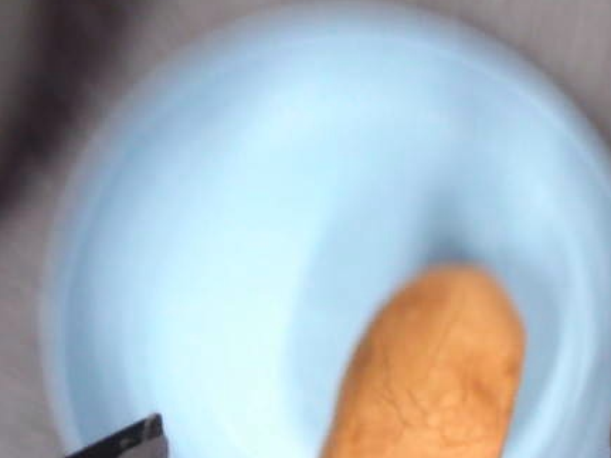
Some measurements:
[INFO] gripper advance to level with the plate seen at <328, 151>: 12 centimeters
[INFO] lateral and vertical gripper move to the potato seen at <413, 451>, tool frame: 1 centimeter right / 3 centimeters down
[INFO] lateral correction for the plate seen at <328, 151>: 2 centimeters left
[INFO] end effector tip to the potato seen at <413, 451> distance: 4 centimeters
